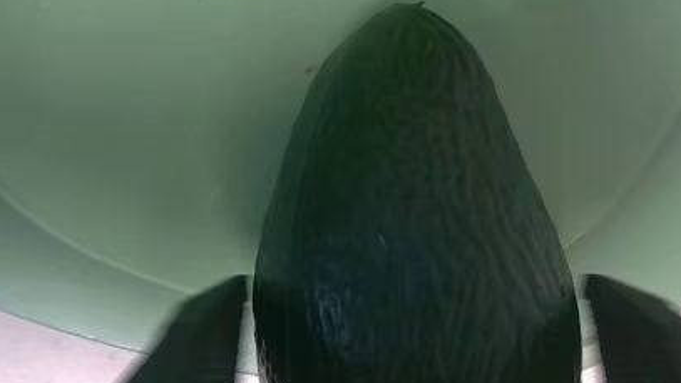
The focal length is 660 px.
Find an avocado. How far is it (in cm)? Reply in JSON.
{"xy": [417, 316], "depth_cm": 9.6}
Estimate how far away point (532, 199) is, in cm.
10.8
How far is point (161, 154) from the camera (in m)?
0.136
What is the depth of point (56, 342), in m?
0.147
